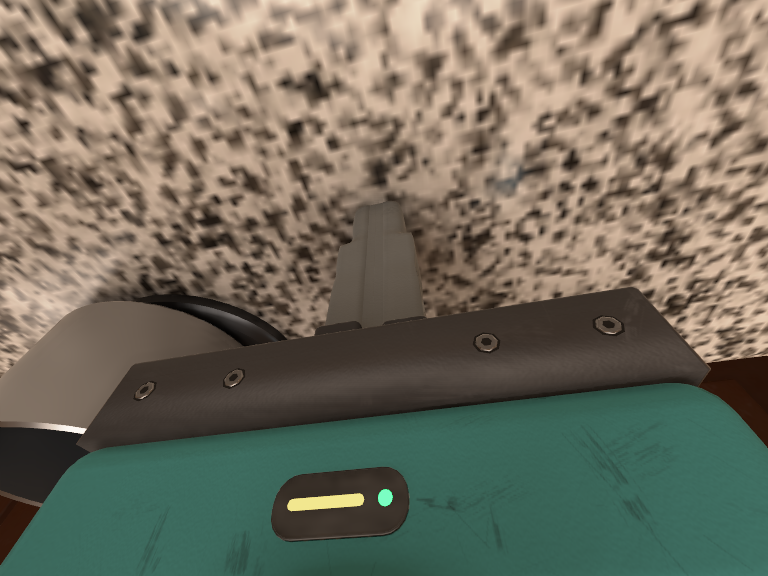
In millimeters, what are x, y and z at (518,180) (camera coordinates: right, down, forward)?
(57, -45, 138)

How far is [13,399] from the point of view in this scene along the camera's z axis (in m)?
0.12

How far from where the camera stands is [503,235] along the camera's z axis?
0.15m

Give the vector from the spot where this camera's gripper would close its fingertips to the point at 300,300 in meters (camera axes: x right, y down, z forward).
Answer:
(-0.045, 0.037, 0.032)

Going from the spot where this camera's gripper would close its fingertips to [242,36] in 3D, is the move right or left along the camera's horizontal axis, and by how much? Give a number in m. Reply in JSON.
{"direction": "left", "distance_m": 0.045}

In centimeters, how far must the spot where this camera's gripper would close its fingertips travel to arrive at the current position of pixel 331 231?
2.4

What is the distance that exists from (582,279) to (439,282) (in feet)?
0.25

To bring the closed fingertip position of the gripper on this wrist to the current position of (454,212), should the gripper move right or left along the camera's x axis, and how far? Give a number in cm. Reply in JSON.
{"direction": "right", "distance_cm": 3.3}

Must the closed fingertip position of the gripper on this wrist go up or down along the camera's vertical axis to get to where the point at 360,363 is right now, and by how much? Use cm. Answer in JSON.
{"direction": "down", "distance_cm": 4.4}

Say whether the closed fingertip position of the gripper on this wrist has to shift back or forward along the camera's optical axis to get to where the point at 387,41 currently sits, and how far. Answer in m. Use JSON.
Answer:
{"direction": "back", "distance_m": 0.043}

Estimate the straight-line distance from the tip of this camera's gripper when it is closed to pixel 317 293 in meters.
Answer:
0.06

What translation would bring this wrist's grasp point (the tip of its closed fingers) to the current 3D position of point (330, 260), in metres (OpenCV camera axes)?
(-0.026, 0.016, 0.014)

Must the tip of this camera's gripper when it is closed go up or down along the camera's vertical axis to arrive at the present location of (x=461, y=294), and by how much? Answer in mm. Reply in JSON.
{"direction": "down", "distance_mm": 33}

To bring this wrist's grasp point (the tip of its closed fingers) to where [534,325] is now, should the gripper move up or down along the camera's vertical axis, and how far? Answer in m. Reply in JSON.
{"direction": "down", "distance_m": 0.037}

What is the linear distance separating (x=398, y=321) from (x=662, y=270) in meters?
0.16

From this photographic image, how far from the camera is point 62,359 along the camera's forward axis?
0.14 metres

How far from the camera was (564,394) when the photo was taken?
52mm

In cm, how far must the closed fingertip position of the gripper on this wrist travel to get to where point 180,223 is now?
9.3

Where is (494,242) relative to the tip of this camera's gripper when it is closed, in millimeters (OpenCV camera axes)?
(54, 8, 8)

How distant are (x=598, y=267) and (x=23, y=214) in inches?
10.78
